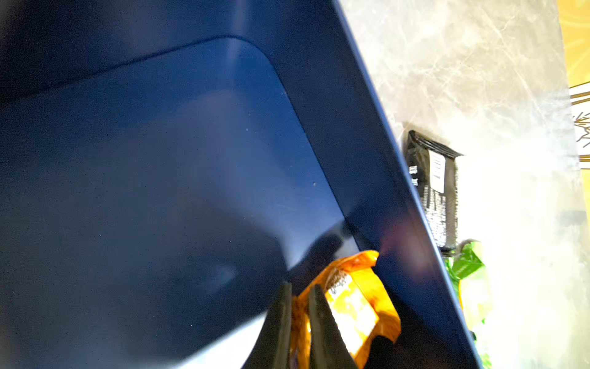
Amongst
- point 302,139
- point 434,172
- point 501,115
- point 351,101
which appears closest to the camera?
point 351,101

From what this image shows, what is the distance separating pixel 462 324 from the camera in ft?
0.287

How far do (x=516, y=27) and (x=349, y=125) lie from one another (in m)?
0.297

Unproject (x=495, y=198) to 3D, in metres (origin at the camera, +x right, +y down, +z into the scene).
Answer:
(0.196, 0.018, 0.203)

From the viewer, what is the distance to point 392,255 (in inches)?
4.07

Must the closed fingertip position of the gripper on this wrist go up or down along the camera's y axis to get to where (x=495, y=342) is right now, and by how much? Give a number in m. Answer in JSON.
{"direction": "down", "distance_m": 0.096}

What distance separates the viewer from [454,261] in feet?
0.533

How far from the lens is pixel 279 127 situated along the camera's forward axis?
11.4 centimetres

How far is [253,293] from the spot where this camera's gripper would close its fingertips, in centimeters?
2.5

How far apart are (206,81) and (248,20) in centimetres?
3.3

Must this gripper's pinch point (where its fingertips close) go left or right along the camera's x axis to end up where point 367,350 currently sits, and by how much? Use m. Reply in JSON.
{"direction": "right", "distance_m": 0.035}

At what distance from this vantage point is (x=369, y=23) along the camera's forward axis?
0.146m

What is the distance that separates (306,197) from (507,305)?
250 millimetres

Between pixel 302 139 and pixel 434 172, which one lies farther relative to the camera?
pixel 434 172

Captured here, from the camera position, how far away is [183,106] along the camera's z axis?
0.097 meters

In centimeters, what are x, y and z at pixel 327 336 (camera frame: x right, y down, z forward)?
(1.0, 4.6, 6.4)

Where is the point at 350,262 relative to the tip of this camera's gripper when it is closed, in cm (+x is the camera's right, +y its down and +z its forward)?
(2.7, -1.1, 1.0)

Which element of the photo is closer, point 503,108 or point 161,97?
point 161,97

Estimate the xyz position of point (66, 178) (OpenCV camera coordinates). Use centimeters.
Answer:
(-9.0, 0.0, 8.0)

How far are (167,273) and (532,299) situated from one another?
1.167 feet

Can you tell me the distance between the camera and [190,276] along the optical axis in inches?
3.78

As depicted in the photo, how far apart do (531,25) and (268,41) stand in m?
0.340

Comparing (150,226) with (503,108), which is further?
(503,108)

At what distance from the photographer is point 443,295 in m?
0.088

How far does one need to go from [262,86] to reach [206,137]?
0.039 m

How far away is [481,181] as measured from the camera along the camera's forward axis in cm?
19.4

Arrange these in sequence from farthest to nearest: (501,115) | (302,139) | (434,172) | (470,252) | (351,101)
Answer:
(501,115)
(470,252)
(434,172)
(302,139)
(351,101)
